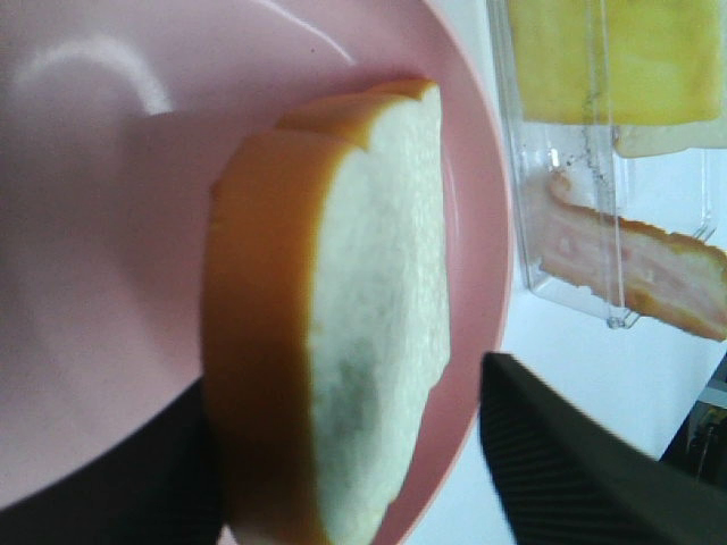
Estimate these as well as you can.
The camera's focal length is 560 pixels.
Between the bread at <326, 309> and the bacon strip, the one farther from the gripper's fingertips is the bacon strip.
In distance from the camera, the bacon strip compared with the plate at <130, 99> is farther.
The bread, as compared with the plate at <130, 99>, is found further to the right in the image.
